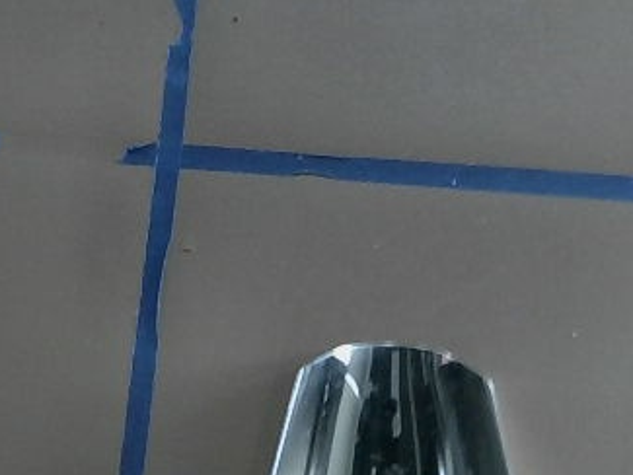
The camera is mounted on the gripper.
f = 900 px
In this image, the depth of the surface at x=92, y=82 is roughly 37.0 cm.
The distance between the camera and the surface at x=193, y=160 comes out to 36.2 cm.
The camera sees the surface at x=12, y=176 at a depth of 36.6 cm.
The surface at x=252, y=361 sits 34.8 cm from the camera.
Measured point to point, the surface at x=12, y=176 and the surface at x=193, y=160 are 7.5 cm apart.
